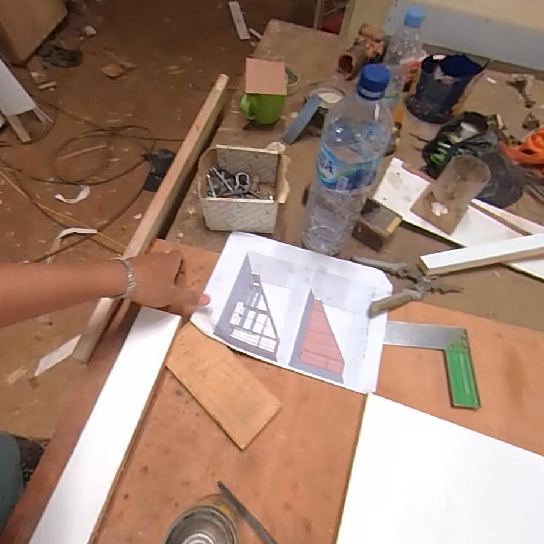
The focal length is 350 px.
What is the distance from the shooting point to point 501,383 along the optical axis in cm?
52.5

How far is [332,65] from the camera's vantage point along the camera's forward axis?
919 millimetres

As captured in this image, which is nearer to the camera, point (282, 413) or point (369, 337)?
point (282, 413)

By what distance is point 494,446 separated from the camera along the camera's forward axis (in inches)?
18.78

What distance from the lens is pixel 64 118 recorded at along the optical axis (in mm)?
1757

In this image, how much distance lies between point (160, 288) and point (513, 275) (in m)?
0.60

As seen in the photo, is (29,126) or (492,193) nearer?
(492,193)

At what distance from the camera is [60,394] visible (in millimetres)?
1247

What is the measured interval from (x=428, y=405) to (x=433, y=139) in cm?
57.5

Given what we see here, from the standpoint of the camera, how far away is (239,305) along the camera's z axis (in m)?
0.56

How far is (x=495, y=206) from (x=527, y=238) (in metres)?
0.11

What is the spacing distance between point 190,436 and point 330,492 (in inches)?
7.78

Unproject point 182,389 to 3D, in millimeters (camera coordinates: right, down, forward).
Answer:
(-129, 169, 503)

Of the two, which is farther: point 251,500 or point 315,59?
point 315,59

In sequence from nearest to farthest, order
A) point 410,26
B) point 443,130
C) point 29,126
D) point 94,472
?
1. point 94,472
2. point 410,26
3. point 443,130
4. point 29,126

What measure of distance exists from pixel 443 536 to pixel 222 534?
0.30m

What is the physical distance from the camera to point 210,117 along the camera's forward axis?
720mm

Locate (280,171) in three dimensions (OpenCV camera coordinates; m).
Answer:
(0.015, -0.176, 0.612)

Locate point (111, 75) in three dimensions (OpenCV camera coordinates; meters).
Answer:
(-0.890, -1.088, 1.932)

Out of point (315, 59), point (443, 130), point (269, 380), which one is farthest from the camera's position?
point (315, 59)

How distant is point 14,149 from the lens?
163.7 centimetres

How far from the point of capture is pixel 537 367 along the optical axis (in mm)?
541

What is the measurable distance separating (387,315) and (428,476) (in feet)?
0.75
